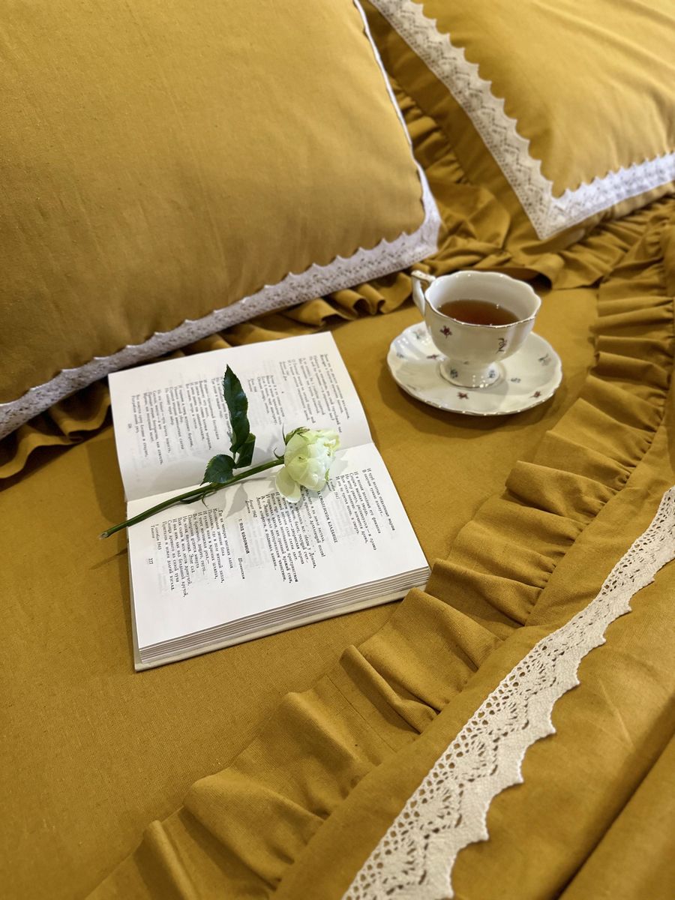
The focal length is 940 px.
> Which has the bigger maximum extent, the book page at <265, 549> or the saucer at <491, 400>?
The book page
> Set the gripper width for the teacup at <472, 337>: how wide is it (metres)?
0.09 metres
> Give me the range from the camera to the book page at <265, 549>. (in metres)
0.67 metres
> Measure longest side of the brewed tea at <478, 312>. (in metres)
0.07 metres
> wondering how long the green leaf at <237, 411> is
(in metres)
0.07 metres
